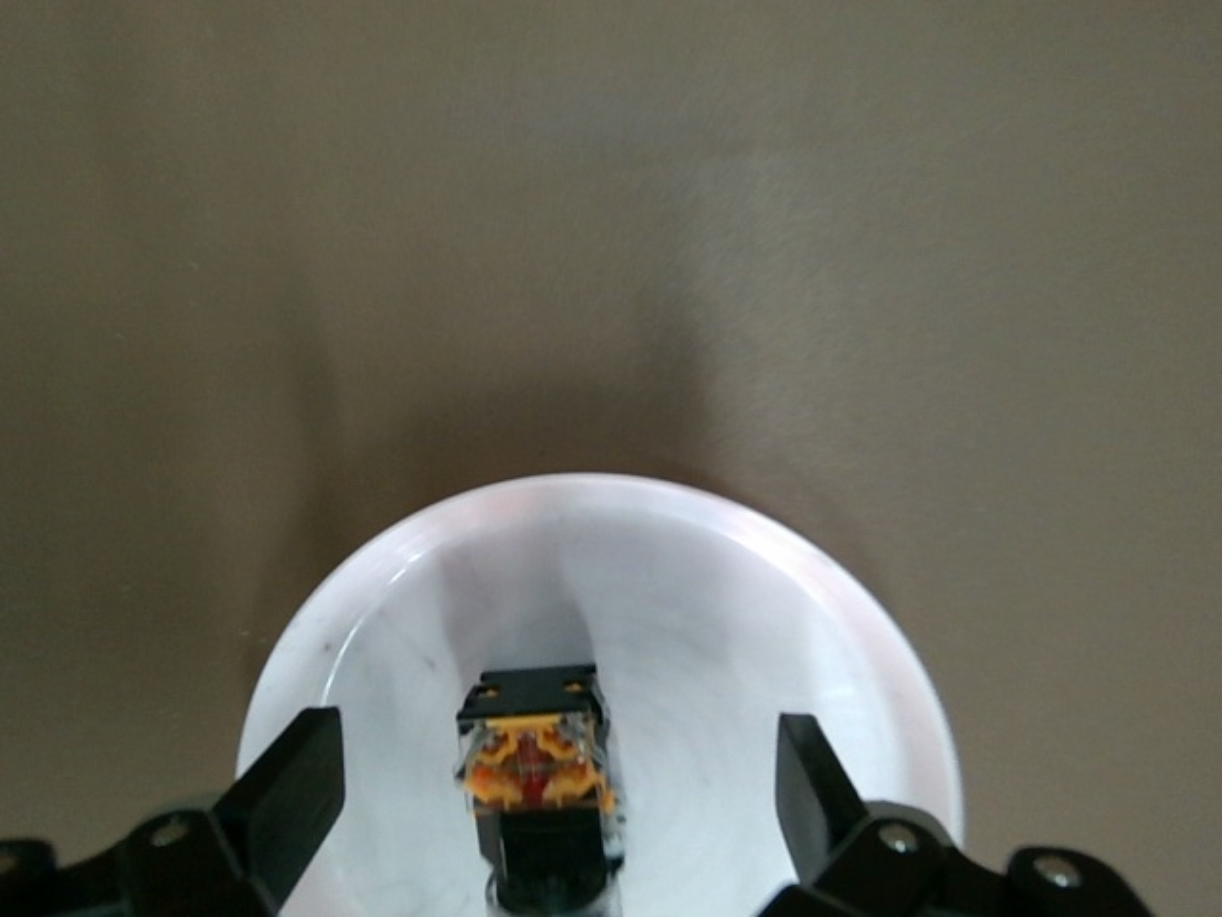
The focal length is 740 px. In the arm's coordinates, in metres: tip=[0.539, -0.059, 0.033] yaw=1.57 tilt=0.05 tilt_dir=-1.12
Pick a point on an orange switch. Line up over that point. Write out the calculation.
Orange switch: pixel (541, 767)
Where the gripper would land: (573, 700)
Offset right in the picture ≈ -0.007 m
Offset up in the picture ≈ -0.014 m
Picture right, in the arm's axes = (cos(yaw), sin(yaw)) = (cos(1.57), sin(1.57)) = (0.001, 1.000)
Picture up, in the arm's axes = (-sin(yaw), cos(yaw)) = (-1.000, 0.001)
Move = offset right · picture right + offset up · picture up = -0.007 · (0.001, 1.000) + (-0.014) · (-1.000, 0.001) = (0.014, -0.007) m
Goal = tip + move = (0.539, -0.059) + (0.014, -0.007) = (0.553, -0.066) m
Distance to move = √(0.014² + (-0.007)²) = 0.016 m
Lined up already (within 0.02 m)? 0.016 < 0.02, so yes
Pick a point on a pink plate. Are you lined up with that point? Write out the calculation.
Pink plate: pixel (802, 612)
Where the gripper would land: (573, 700)
Offset right in the picture ≈ 0.058 m
Offset up in the picture ≈ 0.017 m
Picture right, in the arm's axes = (cos(yaw), sin(yaw)) = (cos(1.57), sin(1.57)) = (0.001, 1.000)
Picture up, in the arm's axes = (-sin(yaw), cos(yaw)) = (-1.000, 0.001)
Move = offset right · picture right + offset up · picture up = 0.058 · (0.001, 1.000) + 0.017 · (-1.000, 0.001) = (-0.017, 0.058) m
Goal = tip + move = (0.539, -0.059) + (-0.017, 0.058) = (0.522, -0.001) m
Distance to move = √((-0.017)² + 0.058²) = 0.060 m
Lined up (within 0.02 m)? 0.060 ≥ 0.02, so no
